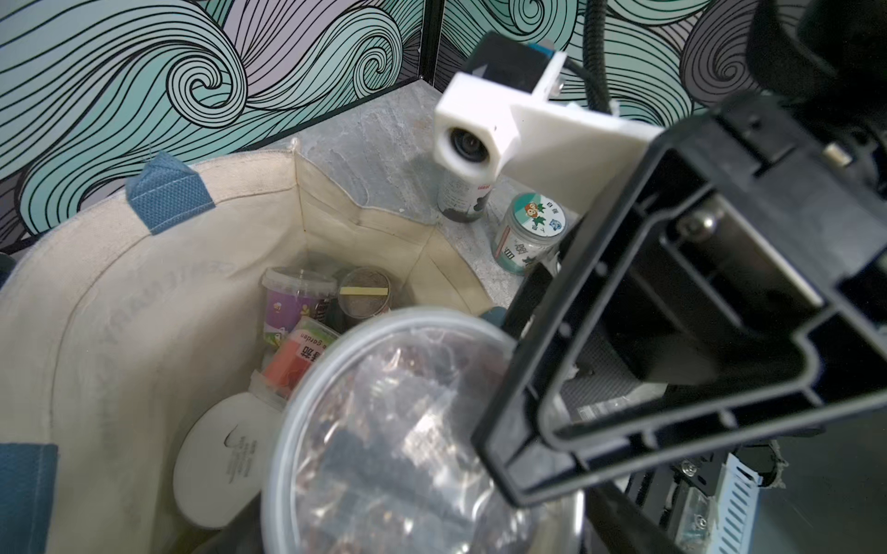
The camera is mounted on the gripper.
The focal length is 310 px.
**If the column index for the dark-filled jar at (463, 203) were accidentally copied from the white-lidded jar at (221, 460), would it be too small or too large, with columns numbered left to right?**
too small

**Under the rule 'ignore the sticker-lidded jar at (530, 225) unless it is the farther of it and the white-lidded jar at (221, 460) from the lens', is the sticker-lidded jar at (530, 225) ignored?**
no

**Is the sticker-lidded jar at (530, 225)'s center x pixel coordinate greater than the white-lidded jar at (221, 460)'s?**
yes

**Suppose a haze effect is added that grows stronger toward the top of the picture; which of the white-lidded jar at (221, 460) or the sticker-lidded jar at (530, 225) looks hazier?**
the sticker-lidded jar

